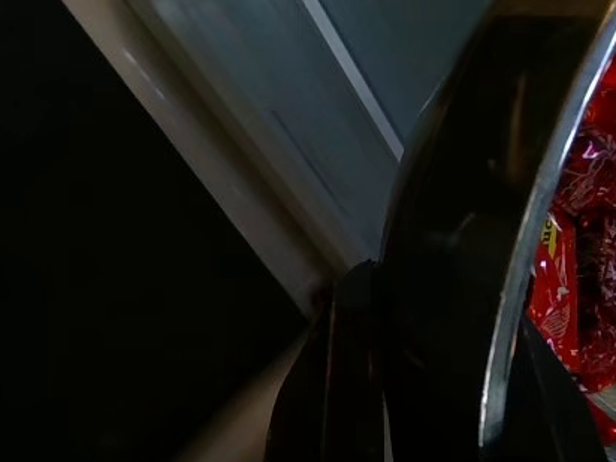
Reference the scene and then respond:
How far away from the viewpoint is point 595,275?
0.141 meters

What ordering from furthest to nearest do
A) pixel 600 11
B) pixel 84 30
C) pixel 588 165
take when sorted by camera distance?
pixel 84 30
pixel 588 165
pixel 600 11

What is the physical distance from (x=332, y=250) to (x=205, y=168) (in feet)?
0.630

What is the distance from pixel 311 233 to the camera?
776 mm

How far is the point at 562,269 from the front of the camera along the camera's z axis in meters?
0.138

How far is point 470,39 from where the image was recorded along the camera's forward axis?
8.1cm

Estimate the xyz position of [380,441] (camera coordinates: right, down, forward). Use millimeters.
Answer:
(8, 24, 70)

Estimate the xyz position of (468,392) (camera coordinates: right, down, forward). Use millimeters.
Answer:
(18, 18, 70)

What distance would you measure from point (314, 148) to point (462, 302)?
0.593 meters

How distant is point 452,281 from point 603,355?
94 millimetres

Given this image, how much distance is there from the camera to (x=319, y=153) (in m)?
0.655

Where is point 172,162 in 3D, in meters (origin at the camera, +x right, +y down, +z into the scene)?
(-0.158, -0.082, 0.724)

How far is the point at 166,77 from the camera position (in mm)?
679

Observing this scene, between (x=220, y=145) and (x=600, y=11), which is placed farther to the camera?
(x=220, y=145)

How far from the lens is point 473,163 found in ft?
0.227

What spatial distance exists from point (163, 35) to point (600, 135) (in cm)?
58.5

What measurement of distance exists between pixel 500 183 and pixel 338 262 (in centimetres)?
74.6

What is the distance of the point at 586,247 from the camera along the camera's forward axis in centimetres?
14.1

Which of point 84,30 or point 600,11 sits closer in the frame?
point 600,11

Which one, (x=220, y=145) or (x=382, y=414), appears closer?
(x=382, y=414)

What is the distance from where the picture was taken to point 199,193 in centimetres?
75.5

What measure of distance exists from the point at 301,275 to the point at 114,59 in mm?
360

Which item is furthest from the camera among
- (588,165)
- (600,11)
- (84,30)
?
(84,30)
